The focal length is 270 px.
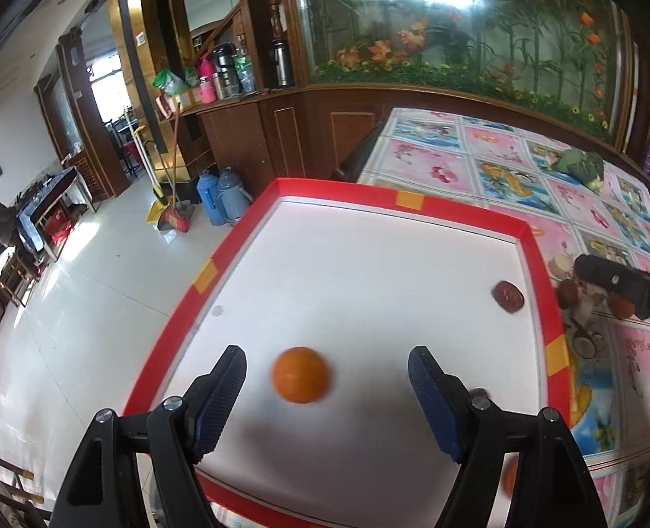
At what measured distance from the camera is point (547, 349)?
0.135 meters

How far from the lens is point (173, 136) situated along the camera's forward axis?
4.916 ft

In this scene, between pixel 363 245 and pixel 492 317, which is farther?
pixel 363 245

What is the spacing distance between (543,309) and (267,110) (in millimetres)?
1420

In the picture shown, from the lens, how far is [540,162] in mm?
375

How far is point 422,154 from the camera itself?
37.5cm

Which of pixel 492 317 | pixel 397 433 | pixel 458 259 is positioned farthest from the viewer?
pixel 458 259

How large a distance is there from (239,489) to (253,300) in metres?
0.133

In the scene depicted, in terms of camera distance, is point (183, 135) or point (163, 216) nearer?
point (183, 135)

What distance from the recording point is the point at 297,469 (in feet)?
0.369

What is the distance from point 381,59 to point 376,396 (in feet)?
4.556

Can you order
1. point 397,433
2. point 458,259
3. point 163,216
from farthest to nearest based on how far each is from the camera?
1. point 163,216
2. point 458,259
3. point 397,433

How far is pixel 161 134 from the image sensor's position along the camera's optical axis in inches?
59.66

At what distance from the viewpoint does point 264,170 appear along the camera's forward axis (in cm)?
147.0

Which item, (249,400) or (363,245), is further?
(363,245)

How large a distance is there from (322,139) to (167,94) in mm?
1103

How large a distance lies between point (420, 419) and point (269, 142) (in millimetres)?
1471

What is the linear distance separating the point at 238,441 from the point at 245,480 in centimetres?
2.4

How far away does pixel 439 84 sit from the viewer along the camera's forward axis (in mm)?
990

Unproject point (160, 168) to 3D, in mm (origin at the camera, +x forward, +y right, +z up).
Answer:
(1744, -1305, 778)

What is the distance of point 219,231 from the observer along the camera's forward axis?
5.288ft

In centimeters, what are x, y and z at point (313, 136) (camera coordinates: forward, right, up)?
(137.7, -6.3, 71.8)

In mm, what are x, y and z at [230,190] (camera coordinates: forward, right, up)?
(1423, -542, 426)
